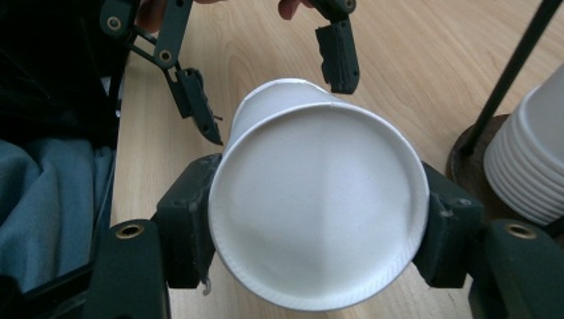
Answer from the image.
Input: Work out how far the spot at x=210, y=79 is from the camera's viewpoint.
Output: 29.7 cm
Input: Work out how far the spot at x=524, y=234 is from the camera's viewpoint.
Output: 6.6 cm
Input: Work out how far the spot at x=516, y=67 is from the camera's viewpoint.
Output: 13.5 cm
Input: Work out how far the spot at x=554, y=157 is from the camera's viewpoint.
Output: 13.4 cm
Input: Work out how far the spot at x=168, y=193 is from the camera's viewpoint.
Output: 7.5 cm
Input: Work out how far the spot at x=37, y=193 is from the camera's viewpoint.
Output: 19.4 cm
